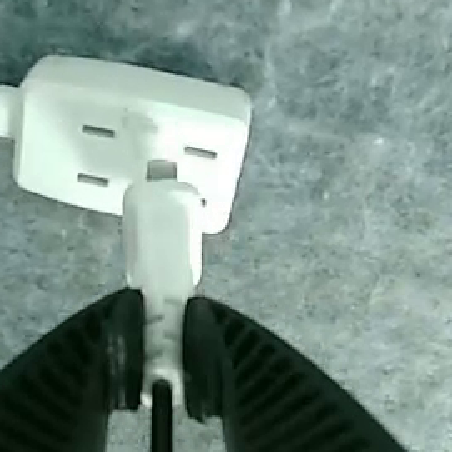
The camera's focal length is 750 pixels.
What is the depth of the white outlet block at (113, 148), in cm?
16.7
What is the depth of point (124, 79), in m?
0.161
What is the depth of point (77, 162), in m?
0.164
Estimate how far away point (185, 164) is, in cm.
16.2
